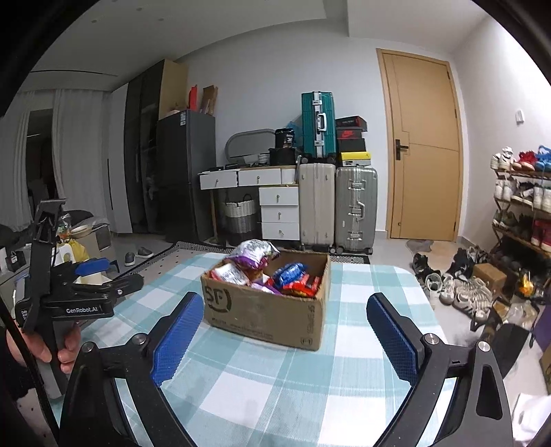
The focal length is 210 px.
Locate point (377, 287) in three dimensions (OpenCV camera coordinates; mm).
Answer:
(211, 113, 444)

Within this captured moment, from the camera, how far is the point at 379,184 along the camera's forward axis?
1.99m

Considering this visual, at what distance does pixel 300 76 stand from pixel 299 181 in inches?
50.07

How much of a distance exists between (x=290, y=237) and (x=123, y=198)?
91.20 inches

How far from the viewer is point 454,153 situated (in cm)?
165.7

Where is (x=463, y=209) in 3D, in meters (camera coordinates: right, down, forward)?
(2.065, -0.330, 1.797)

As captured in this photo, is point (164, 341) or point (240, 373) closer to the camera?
point (164, 341)

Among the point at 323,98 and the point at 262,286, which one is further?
the point at 323,98

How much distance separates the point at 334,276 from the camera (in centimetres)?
50.7

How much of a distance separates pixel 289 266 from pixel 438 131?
240.5 cm

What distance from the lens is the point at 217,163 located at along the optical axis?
224.9 cm

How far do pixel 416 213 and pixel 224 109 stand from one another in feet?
8.03

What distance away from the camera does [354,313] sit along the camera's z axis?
1.197 ft

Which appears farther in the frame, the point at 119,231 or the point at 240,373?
the point at 119,231

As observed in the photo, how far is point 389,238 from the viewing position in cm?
211.6

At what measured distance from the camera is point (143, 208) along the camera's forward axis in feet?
7.29

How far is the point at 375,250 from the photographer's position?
1815 mm

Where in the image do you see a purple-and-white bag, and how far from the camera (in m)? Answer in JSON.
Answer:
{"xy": [255, 253], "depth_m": 0.350}
